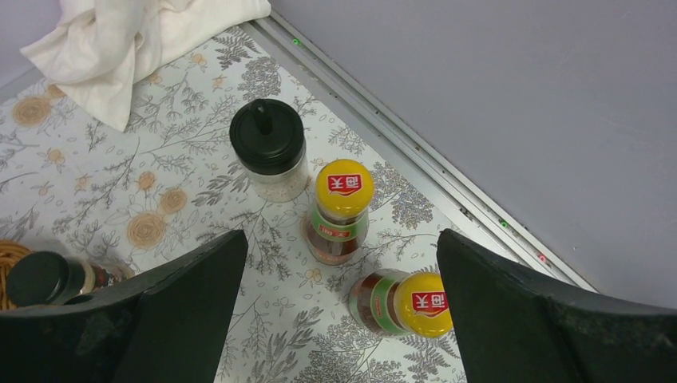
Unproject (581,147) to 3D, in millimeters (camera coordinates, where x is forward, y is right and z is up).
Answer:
(306, 215, 43)

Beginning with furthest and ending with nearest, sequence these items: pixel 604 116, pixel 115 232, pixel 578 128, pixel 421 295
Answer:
pixel 115 232 → pixel 578 128 → pixel 604 116 → pixel 421 295

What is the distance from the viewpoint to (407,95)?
43.1cm

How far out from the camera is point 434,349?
350 mm

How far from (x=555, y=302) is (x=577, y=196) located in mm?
343

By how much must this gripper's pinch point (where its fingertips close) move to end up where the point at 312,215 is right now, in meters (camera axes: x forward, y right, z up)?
(0.091, -0.020, 0.004)

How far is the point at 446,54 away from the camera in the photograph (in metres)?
0.343

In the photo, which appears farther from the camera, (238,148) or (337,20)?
(337,20)

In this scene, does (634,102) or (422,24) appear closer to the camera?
(634,102)

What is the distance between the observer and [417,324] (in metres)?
0.174

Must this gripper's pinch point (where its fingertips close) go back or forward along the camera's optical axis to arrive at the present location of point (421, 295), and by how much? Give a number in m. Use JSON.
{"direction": "forward", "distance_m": 0.028}

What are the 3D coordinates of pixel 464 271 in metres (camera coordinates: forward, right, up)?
(0.116, 0.041, -0.026)

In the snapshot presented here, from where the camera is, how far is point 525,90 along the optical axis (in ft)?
1.007

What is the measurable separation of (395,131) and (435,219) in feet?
0.475

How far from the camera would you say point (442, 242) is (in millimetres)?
143

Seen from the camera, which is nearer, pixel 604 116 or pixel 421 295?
pixel 421 295

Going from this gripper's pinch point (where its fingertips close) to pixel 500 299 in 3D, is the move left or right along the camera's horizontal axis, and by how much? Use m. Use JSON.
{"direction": "right", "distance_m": 0.042}

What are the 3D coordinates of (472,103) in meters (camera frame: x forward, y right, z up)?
(0.363, 0.137, 0.097)

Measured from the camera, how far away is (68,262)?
255 millimetres

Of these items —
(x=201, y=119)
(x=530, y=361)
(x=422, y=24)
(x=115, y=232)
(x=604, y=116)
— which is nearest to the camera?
(x=530, y=361)

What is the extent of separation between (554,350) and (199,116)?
41.9 cm

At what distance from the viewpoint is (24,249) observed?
11.43 inches

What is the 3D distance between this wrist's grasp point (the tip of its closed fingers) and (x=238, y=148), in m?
0.168

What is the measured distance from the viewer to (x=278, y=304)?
13.86 inches

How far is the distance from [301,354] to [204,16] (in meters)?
0.414

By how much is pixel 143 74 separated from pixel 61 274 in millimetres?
249

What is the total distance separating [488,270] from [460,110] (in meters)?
0.322
